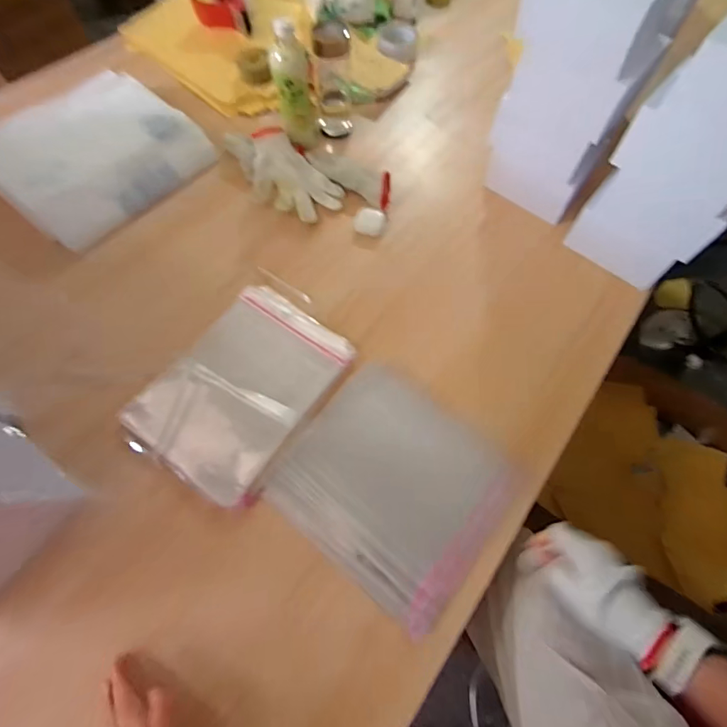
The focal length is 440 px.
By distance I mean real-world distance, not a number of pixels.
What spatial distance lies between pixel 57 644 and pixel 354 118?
0.901 m

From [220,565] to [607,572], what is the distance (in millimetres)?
416

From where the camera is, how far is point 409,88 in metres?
0.874

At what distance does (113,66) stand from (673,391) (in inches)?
56.95

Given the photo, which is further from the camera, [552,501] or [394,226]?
[552,501]

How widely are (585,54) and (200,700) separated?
85.5cm

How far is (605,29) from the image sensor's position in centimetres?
47.5

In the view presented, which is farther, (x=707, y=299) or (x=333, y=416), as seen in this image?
(x=707, y=299)

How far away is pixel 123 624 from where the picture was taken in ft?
1.690

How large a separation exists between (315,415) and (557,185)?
520mm

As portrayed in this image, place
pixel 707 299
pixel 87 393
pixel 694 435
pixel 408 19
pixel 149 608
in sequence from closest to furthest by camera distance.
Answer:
pixel 149 608, pixel 87 393, pixel 408 19, pixel 694 435, pixel 707 299

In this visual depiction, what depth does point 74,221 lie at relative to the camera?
2.248ft

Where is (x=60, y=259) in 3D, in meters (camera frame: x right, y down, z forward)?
(-0.465, -0.165, 0.681)

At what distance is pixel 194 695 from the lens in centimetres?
49.6

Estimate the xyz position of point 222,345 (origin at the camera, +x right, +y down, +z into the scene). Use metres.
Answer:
(-0.192, -0.029, 0.612)

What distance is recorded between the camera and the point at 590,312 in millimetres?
654

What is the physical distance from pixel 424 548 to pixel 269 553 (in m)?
0.184

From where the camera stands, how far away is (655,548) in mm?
1011

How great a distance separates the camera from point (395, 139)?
81.9 cm

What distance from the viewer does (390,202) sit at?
738mm

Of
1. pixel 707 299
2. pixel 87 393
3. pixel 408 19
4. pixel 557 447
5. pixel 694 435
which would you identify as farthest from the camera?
pixel 707 299

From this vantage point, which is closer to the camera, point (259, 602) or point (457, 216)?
point (259, 602)

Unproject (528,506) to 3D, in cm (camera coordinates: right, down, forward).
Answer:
(20.4, 17.0, 55.7)
